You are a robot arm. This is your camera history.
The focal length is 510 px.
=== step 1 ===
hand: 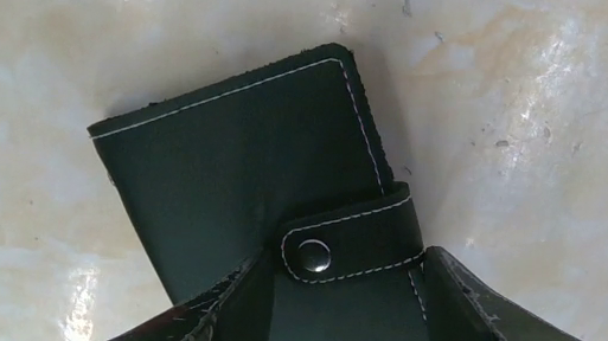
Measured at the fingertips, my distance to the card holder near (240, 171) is 39 millimetres.
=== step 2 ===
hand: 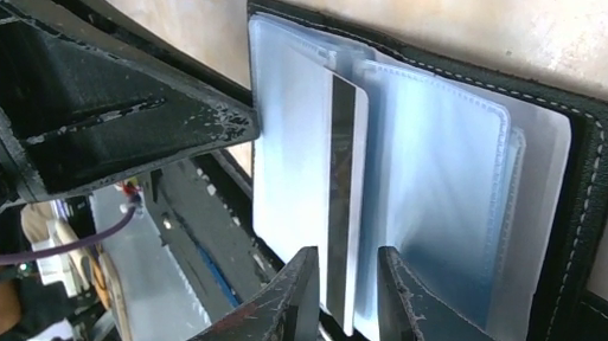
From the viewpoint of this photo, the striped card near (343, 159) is 155 millimetres away.
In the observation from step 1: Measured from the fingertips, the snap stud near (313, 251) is 14 millimetres away.
